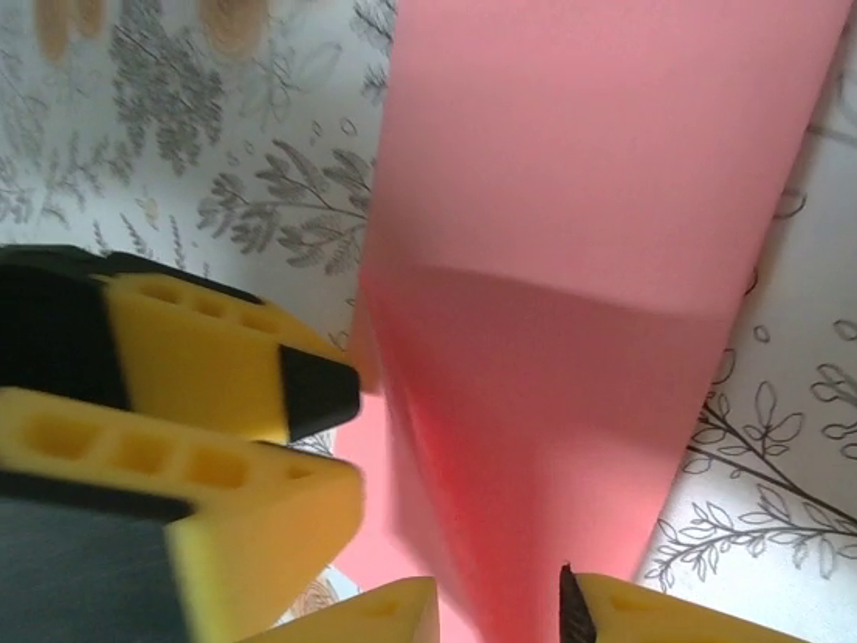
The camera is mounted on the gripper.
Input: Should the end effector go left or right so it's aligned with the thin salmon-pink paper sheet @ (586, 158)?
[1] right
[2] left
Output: 1
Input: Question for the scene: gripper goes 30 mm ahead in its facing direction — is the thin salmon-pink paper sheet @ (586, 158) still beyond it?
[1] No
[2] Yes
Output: 2
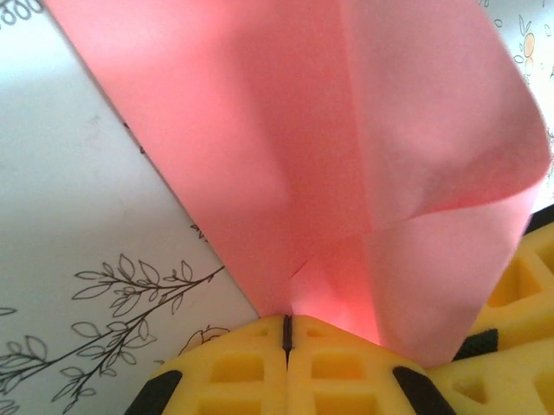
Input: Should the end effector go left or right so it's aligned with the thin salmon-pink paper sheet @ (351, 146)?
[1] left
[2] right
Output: 2
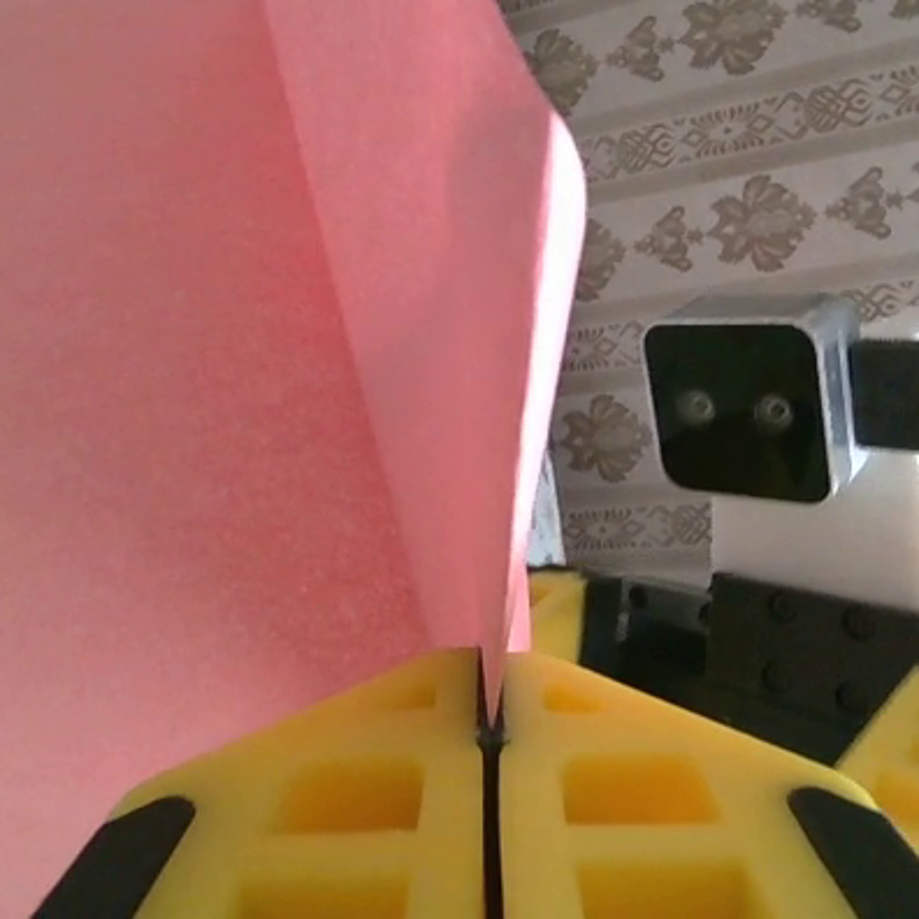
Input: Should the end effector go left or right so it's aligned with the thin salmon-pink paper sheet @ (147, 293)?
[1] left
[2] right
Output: 1
